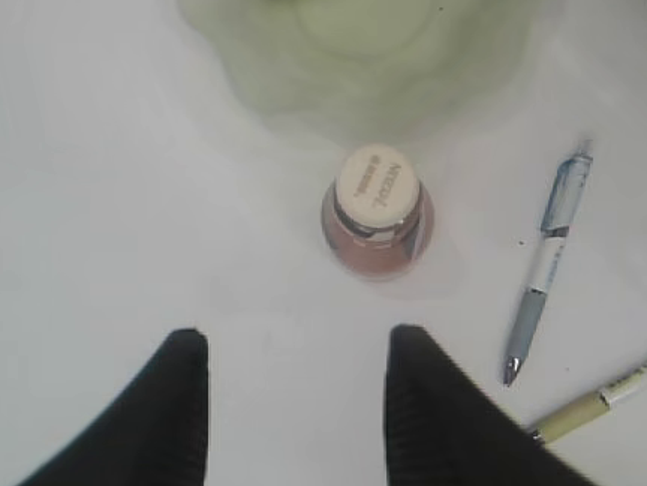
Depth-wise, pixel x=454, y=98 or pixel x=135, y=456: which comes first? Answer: Pixel x=135, y=456.
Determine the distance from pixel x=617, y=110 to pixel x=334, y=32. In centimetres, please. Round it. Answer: 17cm.
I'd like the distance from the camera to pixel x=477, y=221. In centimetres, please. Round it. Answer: 44cm.
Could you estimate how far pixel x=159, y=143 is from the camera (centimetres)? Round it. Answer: 46cm.
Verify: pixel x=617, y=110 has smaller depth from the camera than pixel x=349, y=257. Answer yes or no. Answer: No.
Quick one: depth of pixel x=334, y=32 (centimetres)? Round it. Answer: 46cm.
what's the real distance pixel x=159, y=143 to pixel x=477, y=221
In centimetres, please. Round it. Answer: 20cm.
